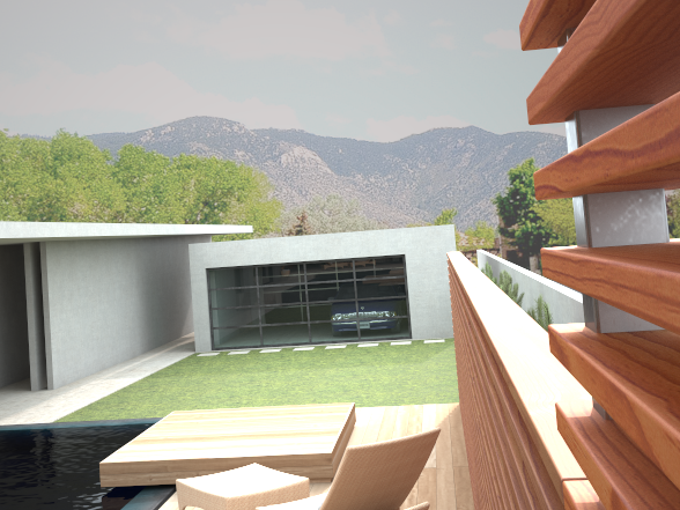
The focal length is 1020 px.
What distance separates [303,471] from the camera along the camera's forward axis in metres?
8.69

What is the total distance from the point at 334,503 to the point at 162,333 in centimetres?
2327

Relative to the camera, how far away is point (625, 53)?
699 millimetres

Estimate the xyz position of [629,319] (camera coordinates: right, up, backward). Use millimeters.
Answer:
(288, -63, -1052)

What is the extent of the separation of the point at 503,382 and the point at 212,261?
79.1 ft

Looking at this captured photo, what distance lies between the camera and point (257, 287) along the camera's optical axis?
2634cm

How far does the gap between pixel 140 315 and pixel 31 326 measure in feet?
20.9

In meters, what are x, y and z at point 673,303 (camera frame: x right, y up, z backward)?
(0.17, -0.02, -0.53)

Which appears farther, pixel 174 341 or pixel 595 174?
pixel 174 341

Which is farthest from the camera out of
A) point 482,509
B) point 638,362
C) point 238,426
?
point 238,426

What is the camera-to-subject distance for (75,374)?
2187 cm

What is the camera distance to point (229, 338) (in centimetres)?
2647

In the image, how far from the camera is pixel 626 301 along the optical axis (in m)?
0.66

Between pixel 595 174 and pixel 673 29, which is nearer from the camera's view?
pixel 673 29

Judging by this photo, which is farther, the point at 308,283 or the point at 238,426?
the point at 308,283

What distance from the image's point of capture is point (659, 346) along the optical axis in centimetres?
92

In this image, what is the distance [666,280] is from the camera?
0.54 m

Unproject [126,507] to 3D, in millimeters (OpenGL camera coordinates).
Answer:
(-1711, -2004, -8311)

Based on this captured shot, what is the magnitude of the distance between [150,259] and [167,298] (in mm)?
1874

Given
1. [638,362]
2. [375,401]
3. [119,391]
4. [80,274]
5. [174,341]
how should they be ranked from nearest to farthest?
[638,362]
[375,401]
[119,391]
[80,274]
[174,341]

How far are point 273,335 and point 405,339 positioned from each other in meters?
3.34

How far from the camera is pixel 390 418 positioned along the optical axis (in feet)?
37.6

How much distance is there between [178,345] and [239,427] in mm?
18824
